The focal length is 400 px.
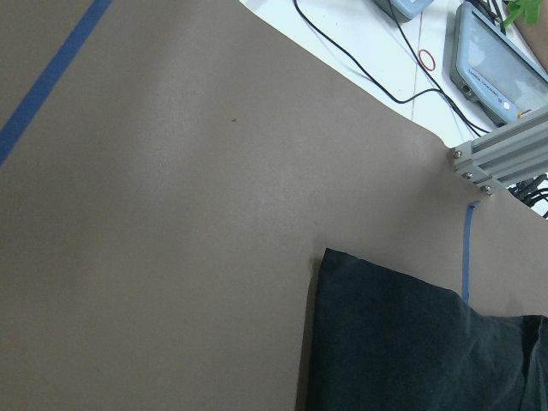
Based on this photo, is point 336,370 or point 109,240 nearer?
point 109,240

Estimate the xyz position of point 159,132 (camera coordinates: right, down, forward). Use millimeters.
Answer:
(-80, -51, 279)

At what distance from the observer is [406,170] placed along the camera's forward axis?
0.404 meters

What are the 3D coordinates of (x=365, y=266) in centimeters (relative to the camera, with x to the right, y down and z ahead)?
(7.7, 5.1, 33.6)

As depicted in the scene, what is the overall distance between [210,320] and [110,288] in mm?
65

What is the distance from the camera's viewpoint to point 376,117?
0.405 meters

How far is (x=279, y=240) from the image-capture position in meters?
0.302

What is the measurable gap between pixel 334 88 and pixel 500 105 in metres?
0.476

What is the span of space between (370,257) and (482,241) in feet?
0.555

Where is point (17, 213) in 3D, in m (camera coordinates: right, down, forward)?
(-0.142, 0.004, 0.220)

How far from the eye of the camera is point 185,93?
0.983 ft

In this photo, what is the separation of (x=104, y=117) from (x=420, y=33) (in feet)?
2.070

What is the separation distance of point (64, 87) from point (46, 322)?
0.473 ft

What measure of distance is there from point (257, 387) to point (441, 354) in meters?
0.175

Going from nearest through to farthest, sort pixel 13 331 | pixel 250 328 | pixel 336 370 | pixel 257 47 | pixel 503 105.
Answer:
pixel 13 331, pixel 250 328, pixel 336 370, pixel 257 47, pixel 503 105

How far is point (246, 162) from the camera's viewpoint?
309mm

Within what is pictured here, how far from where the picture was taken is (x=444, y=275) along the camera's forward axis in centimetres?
38.5

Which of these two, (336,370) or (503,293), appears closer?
(336,370)

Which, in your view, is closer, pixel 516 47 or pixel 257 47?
pixel 257 47

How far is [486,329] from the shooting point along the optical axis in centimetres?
38.4

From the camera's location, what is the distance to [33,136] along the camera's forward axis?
0.774 feet

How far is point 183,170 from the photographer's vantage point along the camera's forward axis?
0.279 m

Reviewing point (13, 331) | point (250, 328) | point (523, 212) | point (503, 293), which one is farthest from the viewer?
point (523, 212)
